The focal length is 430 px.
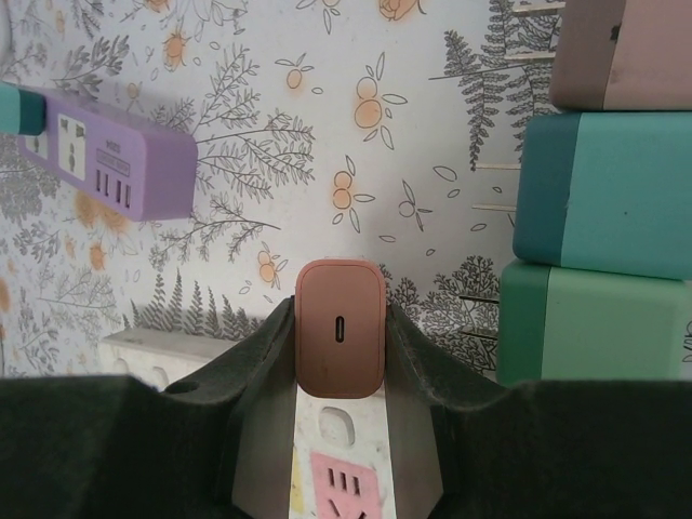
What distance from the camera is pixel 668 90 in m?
0.097

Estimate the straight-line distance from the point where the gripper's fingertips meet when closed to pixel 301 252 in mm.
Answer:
63

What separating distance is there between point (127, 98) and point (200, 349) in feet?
0.544

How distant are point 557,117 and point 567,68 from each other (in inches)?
0.47

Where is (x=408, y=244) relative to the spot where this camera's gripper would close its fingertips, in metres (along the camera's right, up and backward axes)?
(0.026, 0.024, -0.022)

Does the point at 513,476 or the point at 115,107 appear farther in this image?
the point at 115,107

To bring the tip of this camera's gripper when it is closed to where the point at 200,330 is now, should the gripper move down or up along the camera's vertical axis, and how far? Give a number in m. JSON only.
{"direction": "down", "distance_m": 0.026}

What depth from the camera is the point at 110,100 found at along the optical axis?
0.277 meters

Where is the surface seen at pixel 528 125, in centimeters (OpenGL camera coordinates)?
(5.0, 3.6, -11.6)

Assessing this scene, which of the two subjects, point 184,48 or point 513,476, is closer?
point 513,476

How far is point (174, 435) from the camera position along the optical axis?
0.151ft

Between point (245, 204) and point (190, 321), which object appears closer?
point (245, 204)

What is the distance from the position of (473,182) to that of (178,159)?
6.21 inches

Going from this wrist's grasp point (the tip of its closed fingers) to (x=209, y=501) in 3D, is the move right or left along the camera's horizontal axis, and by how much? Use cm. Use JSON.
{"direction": "left", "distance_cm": 1.8}

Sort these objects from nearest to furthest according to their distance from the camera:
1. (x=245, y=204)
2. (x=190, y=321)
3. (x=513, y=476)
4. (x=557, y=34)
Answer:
1. (x=513, y=476)
2. (x=557, y=34)
3. (x=245, y=204)
4. (x=190, y=321)

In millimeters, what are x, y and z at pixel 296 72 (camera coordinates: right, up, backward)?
(-23, 82, -189)

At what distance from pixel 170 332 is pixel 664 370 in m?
0.253

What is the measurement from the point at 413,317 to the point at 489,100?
8.7cm

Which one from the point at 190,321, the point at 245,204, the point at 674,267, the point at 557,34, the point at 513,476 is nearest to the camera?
the point at 513,476

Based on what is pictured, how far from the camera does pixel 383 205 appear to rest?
17.5 centimetres

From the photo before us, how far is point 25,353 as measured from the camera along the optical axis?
1.481 ft

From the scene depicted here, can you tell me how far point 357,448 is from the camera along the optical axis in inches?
6.46

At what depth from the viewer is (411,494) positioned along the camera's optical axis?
0.267 feet

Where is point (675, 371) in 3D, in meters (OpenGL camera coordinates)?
(0.083, -0.029, -0.106)

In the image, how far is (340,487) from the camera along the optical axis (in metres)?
0.173

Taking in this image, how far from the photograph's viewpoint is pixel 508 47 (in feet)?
0.454

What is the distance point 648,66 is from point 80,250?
0.374 metres
